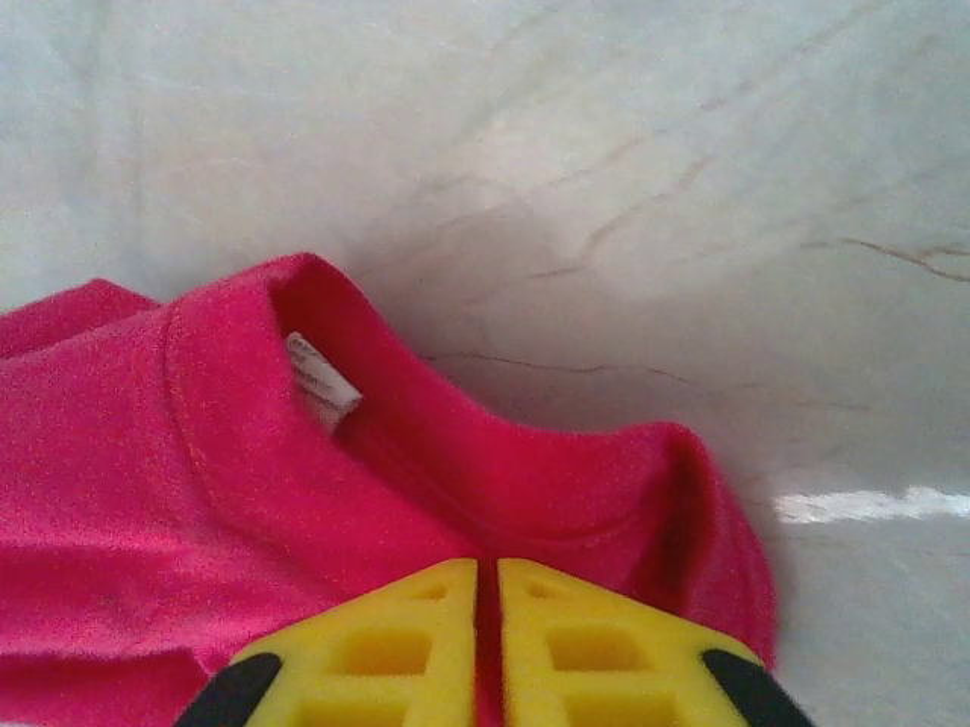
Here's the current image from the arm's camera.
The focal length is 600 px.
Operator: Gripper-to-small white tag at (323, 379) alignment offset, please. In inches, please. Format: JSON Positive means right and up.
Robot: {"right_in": -1.2, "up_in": 0.9}
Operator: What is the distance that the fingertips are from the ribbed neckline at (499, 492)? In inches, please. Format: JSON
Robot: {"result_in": 0.7}
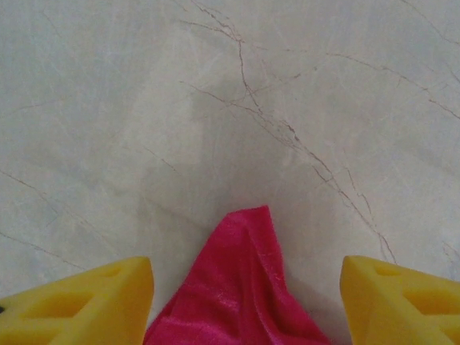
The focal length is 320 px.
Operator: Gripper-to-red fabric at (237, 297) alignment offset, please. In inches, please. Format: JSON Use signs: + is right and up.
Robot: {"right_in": -0.1, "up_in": -1.0}
